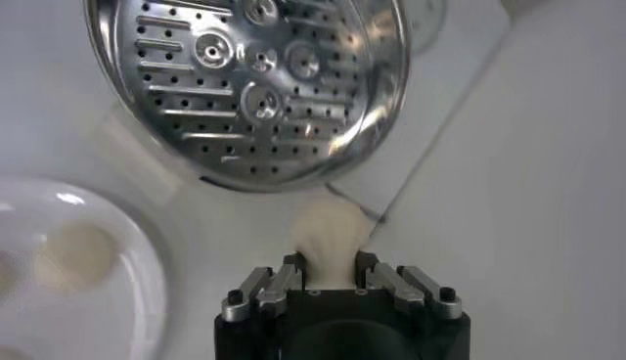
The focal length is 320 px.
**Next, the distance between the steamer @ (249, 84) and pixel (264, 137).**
It comes to 5.9 centimeters.

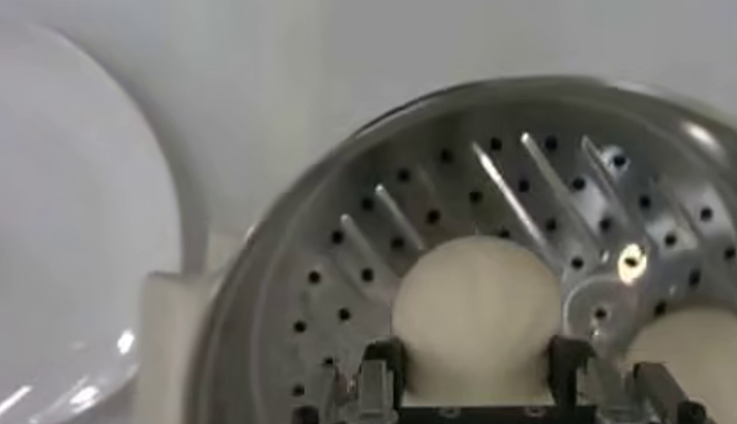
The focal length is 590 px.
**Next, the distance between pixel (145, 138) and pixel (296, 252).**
It comes to 18.9 centimeters.

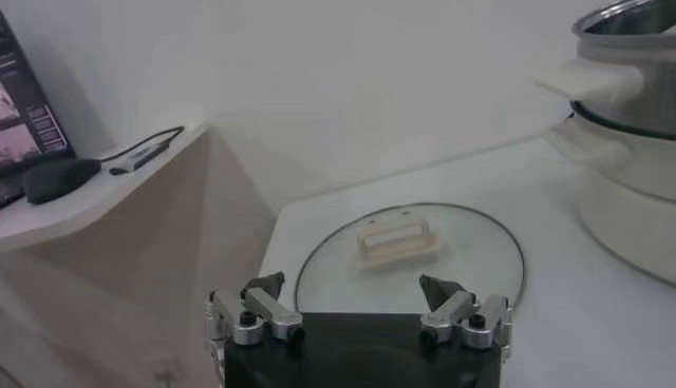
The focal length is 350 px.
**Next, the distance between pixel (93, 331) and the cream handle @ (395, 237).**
It comes to 84.6 centimeters.

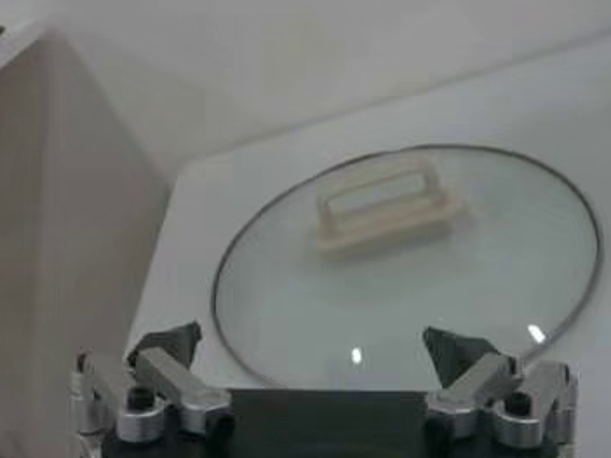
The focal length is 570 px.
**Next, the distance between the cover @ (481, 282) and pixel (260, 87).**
It comes to 35.2 centimeters.

